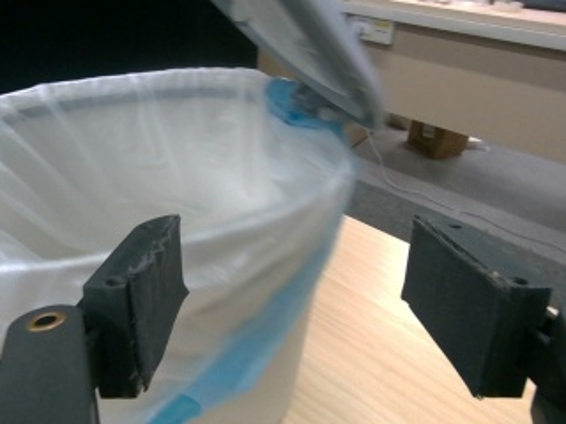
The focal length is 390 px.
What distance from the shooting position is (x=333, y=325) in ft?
1.304

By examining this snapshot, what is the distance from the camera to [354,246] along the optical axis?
19.47 inches

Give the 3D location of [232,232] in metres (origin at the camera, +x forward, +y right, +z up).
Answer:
(0.142, -0.019, -0.008)

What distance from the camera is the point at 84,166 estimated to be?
268 mm

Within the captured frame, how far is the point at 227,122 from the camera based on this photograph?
291 mm

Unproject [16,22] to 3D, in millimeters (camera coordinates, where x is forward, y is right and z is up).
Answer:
(836, -609, 436)

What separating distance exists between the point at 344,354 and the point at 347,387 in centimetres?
3.3

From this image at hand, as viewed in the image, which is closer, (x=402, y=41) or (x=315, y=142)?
(x=315, y=142)

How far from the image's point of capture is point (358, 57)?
0.559ft

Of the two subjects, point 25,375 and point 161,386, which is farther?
point 161,386

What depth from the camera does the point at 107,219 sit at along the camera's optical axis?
29.5 cm

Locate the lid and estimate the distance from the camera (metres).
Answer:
(310, 45), 0.182 metres

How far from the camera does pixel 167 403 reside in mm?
188

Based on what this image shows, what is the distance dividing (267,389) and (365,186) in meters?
1.502

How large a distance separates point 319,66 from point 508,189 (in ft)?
6.010

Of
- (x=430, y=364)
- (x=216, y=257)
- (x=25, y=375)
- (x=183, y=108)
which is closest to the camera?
(x=25, y=375)

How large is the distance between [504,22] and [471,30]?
0.302 ft

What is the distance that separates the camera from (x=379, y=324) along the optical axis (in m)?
0.404
